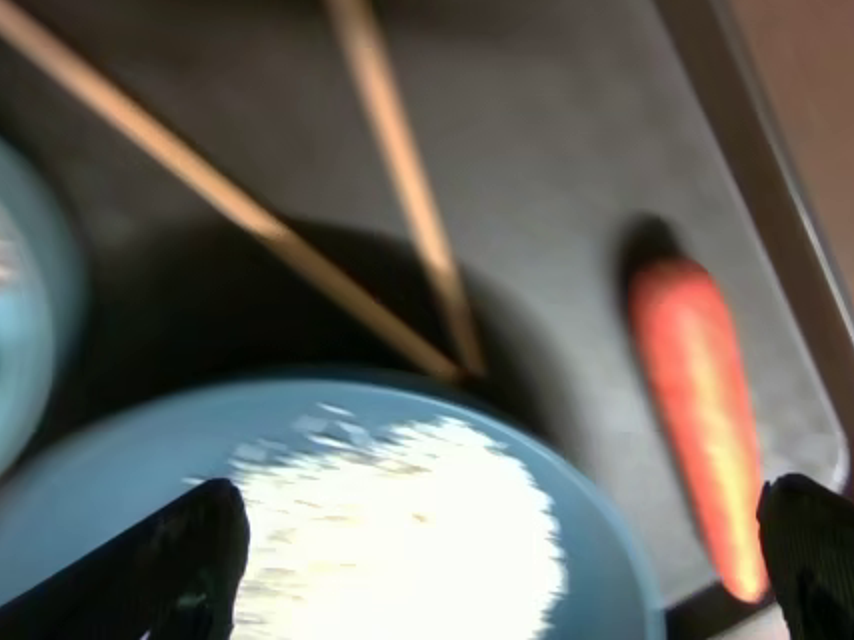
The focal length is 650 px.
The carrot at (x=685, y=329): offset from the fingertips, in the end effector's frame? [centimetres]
Using the gripper's own axes, the move from the fingertips to the carrot at (x=685, y=329) is 5.4 cm right, 2.5 cm down and 9.6 cm forward.

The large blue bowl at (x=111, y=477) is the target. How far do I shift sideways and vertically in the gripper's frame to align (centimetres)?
To center the large blue bowl at (x=111, y=477) on the tool axis, the gripper moves 11.7 cm left and 6.5 cm down.

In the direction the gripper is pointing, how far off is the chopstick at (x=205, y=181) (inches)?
4.3 in forward.

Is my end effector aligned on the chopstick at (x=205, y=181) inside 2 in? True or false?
False

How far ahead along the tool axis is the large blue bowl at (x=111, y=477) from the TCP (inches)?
Estimated 3.0 in.

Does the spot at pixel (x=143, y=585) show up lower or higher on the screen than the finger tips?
The spot at pixel (x=143, y=585) is lower in the image.

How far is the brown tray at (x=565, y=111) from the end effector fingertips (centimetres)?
Close to 13.3 cm.

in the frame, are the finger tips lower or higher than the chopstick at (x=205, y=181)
In the frame, the finger tips appear lower than the chopstick at (x=205, y=181).

